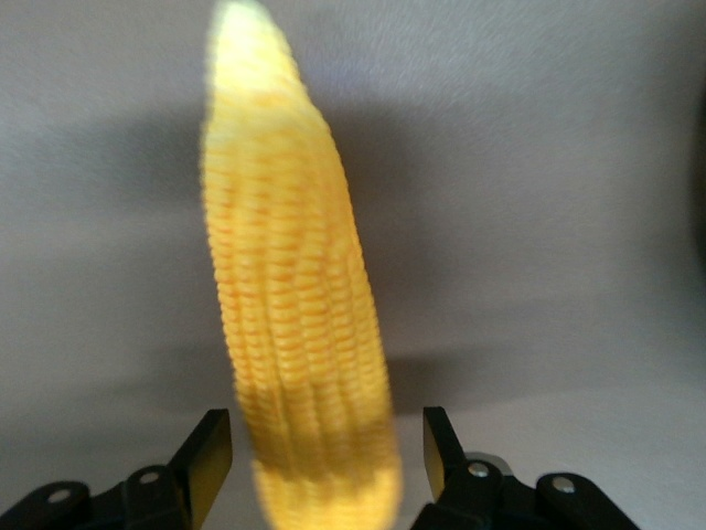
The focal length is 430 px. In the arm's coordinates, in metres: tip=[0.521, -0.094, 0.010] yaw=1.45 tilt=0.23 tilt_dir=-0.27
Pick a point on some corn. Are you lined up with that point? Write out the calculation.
Corn: at (298, 306)
Going straight down, the gripper lands at: (327, 422)
Error right in the image ≈ -0.005 m
Error up in the image ≈ 0.058 m
Image right, in the arm's axes = (cos(yaw), sin(yaw)) = (cos(1.45), sin(1.45)) = (0.121, 0.993)
Image up, in the arm's axes = (-sin(yaw), cos(yaw)) = (-0.993, 0.121)
Move = error right × image right + error up × image up = -0.005 × (0.121, 0.993) + 0.058 × (-0.993, 0.121) = (-0.058, 0.002) m
Target = tip + move = (0.521, -0.094) + (-0.058, 0.002) = (0.463, -0.092) m
Distance to move = √((-0.058)² + 0.002²) = 0.058 m
Lined up (within 0.02 m)? 0.058 ≥ 0.02, so no
